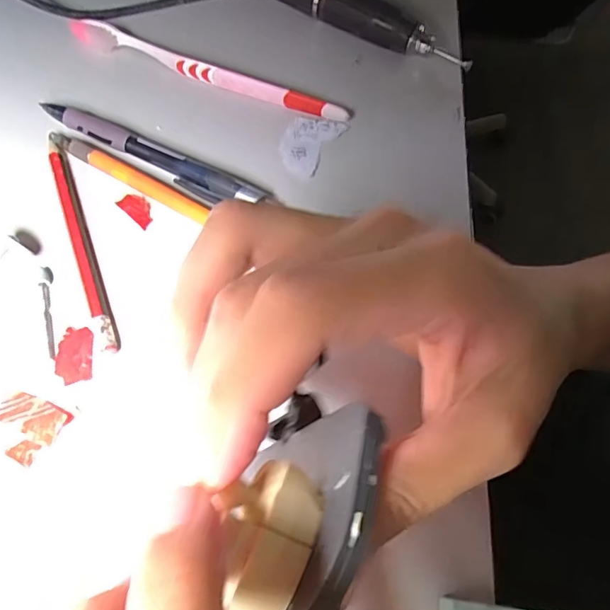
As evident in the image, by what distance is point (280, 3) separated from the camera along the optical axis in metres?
0.318

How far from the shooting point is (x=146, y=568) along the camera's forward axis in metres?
0.089

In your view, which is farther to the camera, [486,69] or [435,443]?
[486,69]

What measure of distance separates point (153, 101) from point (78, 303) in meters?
0.133

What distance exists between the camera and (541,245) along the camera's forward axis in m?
1.534

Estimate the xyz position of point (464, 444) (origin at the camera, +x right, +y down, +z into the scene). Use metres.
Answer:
(0.042, 0.037, 0.130)

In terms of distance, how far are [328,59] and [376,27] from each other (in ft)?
0.113

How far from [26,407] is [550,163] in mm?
1551

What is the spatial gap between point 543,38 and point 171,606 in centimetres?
113.0

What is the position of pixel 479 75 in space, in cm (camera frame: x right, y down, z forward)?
(45.6, -60.0, 128.1)

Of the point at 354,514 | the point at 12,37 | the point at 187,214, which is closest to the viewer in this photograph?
the point at 354,514

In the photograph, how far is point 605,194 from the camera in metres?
1.473

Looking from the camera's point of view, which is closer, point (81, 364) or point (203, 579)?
point (203, 579)

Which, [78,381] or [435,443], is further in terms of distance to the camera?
[78,381]

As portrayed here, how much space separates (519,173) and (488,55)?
0.376 meters

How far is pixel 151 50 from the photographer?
29.1cm

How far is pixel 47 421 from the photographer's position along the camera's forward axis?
0.633ft

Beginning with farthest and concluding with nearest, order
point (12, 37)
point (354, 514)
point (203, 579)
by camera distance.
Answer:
point (12, 37)
point (354, 514)
point (203, 579)

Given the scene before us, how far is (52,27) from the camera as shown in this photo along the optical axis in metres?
0.293

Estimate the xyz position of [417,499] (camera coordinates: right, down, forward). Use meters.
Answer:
(0.029, 0.050, 0.126)

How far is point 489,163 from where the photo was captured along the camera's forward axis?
4.736ft

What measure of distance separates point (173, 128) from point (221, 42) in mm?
79

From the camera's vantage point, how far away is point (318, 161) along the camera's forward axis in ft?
0.853
